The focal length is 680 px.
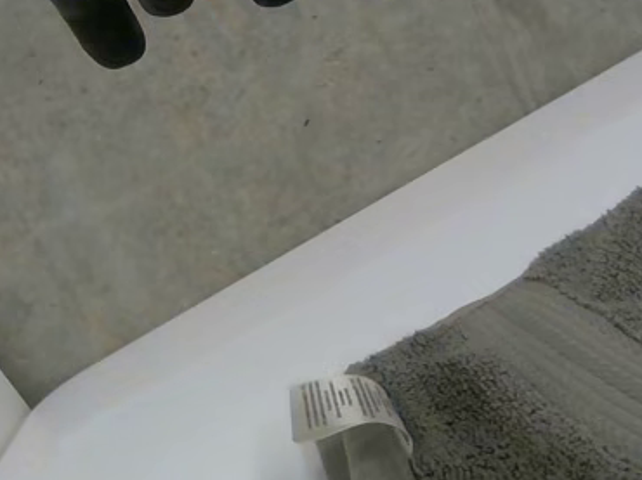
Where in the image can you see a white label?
[340,406]

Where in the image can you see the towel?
(639, 415)

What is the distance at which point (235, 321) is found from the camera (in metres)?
0.553

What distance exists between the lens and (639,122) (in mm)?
526

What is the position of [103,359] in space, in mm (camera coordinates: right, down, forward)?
(-203, 112, 660)

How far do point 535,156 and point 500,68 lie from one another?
143mm

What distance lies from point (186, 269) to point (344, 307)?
0.775 ft

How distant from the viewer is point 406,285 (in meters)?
0.467

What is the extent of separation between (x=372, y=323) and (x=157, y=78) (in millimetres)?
325

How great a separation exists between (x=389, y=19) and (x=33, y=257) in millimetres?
396

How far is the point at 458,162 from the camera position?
63.8cm

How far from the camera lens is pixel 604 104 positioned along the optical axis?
0.589 m

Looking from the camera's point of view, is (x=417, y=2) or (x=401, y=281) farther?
(x=417, y=2)

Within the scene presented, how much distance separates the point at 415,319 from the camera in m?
0.418

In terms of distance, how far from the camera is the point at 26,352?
2.171 ft

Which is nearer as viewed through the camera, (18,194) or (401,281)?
(401,281)

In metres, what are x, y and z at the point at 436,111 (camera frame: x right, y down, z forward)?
(0.114, -0.126, 0.661)

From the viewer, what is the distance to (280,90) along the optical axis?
0.639 metres
